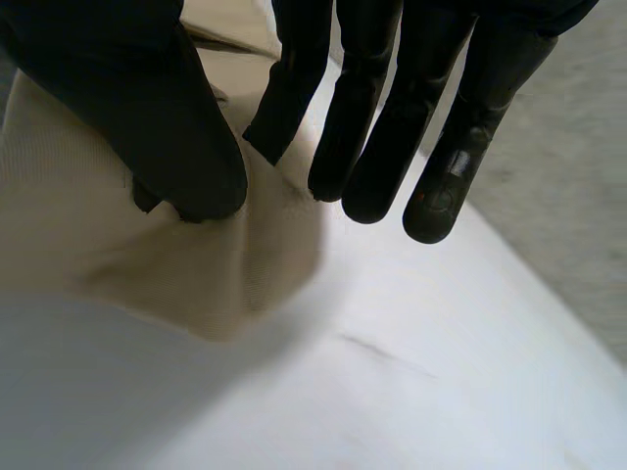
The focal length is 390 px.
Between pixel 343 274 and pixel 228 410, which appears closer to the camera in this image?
pixel 228 410

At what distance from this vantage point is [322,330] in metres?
0.223

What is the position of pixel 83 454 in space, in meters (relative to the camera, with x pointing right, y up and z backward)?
(-0.074, -0.073, -0.124)

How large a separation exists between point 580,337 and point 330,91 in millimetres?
512

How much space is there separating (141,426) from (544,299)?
59.3cm

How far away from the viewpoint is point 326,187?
0.137 metres

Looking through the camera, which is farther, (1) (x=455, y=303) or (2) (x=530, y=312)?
(2) (x=530, y=312)

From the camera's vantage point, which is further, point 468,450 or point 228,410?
point 468,450

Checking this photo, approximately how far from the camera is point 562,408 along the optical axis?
351 millimetres

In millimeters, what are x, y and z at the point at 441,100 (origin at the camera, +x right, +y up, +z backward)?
(223, 224, -655)

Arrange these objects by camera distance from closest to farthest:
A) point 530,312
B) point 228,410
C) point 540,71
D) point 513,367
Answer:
point 228,410 < point 513,367 < point 530,312 < point 540,71

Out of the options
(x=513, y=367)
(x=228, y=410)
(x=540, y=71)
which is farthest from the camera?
(x=540, y=71)

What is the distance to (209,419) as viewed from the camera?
0.152 meters

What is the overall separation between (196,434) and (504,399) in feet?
0.822

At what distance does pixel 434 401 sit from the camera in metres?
0.243

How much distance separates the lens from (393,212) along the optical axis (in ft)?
1.311

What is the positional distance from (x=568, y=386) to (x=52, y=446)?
45.4cm

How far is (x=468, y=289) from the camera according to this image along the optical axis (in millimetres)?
397

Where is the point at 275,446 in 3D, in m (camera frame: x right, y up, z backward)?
(-0.014, -0.090, -0.161)

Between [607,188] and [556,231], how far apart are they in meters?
0.091

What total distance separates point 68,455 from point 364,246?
0.779 ft

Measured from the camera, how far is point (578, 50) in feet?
1.801

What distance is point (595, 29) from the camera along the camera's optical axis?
535 mm
